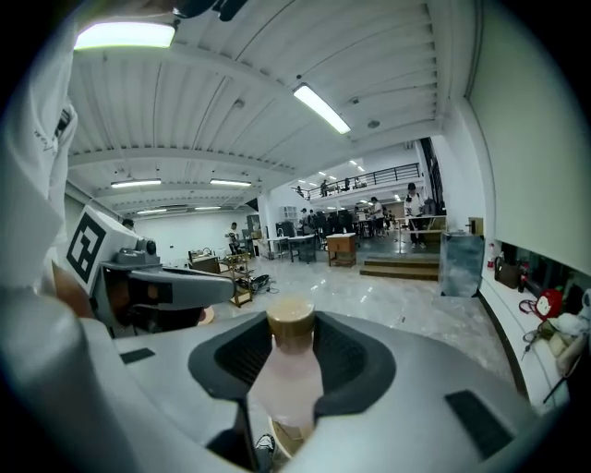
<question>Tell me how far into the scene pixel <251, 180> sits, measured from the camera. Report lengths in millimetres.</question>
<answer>4199 mm</answer>
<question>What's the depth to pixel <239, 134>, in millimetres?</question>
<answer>1963 mm</answer>
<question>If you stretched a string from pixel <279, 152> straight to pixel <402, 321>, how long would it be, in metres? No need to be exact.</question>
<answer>3.58 m</answer>
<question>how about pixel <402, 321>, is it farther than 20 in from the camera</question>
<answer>Yes</answer>
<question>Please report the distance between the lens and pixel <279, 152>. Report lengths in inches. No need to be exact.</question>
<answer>111 in</answer>
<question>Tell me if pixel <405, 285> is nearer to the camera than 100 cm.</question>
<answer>No</answer>
